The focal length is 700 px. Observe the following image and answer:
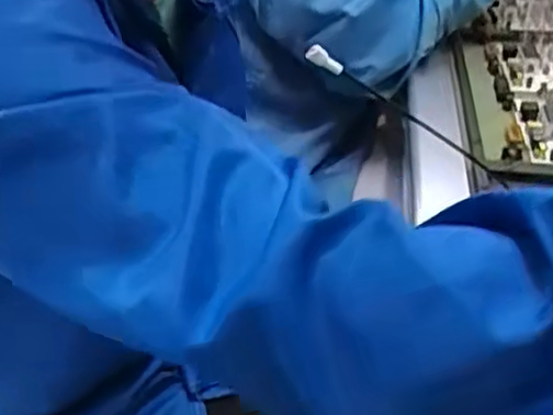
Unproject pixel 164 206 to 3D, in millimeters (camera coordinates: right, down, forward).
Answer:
(-56, 0, 340)

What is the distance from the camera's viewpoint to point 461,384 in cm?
27.8

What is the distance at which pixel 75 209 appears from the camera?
1.132ft

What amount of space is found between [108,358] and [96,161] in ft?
0.742

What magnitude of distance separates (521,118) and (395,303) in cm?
51.5

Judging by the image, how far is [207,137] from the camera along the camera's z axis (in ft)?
1.144

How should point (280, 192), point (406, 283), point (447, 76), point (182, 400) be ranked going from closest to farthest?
point (406, 283)
point (280, 192)
point (182, 400)
point (447, 76)

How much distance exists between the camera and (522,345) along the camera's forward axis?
26.8 cm

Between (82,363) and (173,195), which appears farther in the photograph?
(82,363)

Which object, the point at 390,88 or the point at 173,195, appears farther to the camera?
the point at 390,88

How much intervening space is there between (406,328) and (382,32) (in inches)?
23.54

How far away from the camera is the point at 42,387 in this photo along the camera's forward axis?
1.736ft

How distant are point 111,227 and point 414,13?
0.571 meters

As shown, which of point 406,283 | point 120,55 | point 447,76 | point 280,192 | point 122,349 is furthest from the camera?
point 447,76

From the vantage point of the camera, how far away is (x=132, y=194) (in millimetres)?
341

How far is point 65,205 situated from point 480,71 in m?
0.622

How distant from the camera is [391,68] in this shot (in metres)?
0.841

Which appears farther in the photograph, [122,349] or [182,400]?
[182,400]

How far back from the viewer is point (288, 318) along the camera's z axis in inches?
11.74

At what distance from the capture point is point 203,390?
0.616 meters

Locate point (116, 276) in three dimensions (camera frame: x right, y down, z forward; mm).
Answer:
(-80, 34, 342)

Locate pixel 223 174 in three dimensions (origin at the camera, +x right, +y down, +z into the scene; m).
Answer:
(-0.026, -0.016, 0.338)

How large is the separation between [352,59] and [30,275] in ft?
1.794
